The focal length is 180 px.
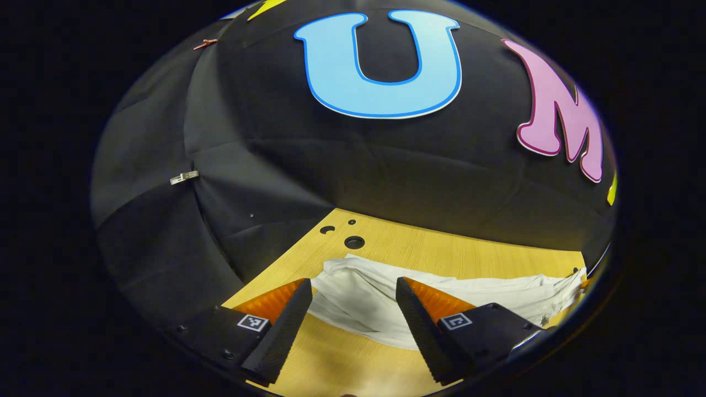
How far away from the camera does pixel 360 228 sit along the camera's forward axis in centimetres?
53.9

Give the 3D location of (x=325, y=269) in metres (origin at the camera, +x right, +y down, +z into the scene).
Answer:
(-0.059, 0.164, 0.351)

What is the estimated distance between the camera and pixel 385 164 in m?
0.376

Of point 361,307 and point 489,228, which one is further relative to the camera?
point 489,228

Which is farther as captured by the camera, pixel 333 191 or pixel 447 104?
pixel 333 191

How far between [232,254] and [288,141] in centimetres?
56.8

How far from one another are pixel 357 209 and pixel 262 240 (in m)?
0.417

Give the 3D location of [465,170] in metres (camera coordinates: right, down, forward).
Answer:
(0.225, -0.071, 0.298)

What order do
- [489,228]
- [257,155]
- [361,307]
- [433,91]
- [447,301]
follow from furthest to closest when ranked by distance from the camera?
[257,155], [489,228], [361,307], [433,91], [447,301]

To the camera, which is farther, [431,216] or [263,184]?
[263,184]

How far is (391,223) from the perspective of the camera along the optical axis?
0.555 m

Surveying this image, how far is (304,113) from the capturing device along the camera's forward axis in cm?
34.8

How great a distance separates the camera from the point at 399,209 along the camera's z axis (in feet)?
1.589

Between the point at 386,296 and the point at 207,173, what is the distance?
2.249 feet

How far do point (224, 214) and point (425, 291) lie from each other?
69.1cm

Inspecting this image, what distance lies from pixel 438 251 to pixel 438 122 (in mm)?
362

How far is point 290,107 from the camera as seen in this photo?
0.348 metres

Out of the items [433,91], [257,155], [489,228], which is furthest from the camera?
[257,155]

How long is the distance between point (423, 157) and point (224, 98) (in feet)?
2.072

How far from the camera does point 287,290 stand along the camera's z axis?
11.5 centimetres

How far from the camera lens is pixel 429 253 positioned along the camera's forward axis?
16.59 inches

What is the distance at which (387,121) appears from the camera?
294 mm

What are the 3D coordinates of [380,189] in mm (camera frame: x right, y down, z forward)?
(73, -36, 452)
